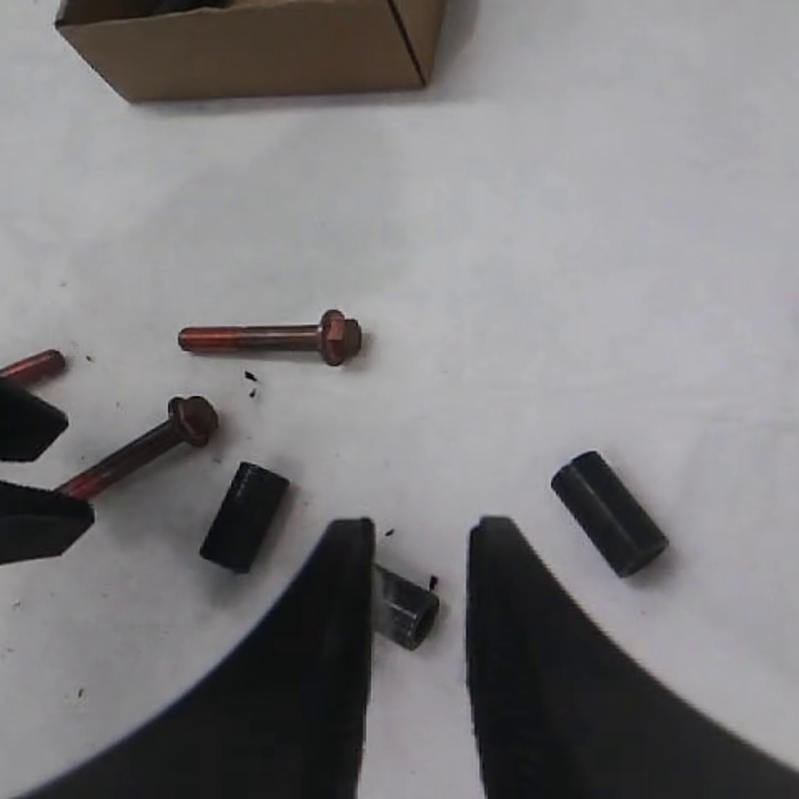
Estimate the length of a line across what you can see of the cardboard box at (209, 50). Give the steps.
Actual span ≈ 15.2 cm
Edges: (77, 50), (435, 50)
Span in pixels = 435 − 77 = 358 px
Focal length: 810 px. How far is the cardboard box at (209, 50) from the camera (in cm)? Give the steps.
Distance from the camera = focal length × actual span ÷ span in pixels = 810 × 15.2 ÷ 358 = 34.4 cm
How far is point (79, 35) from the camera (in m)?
0.335
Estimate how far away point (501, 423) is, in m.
0.266
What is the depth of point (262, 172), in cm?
33.5
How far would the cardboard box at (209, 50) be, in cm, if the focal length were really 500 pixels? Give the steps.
Distance from the camera = focal length × actual span ÷ span in pixels = 500 × 15.2 ÷ 358 = 21.2 cm
